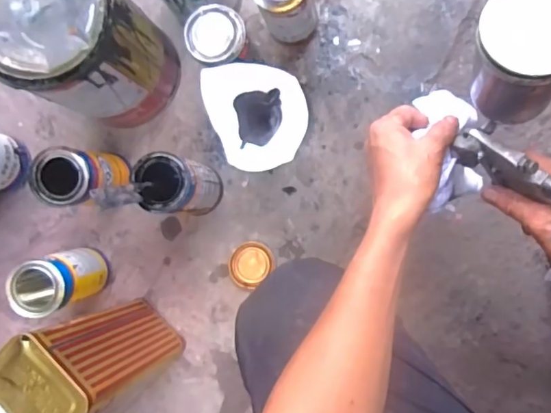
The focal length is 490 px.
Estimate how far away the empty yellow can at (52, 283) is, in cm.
65.0
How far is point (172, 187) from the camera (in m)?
0.610
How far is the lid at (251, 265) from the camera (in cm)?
69.7
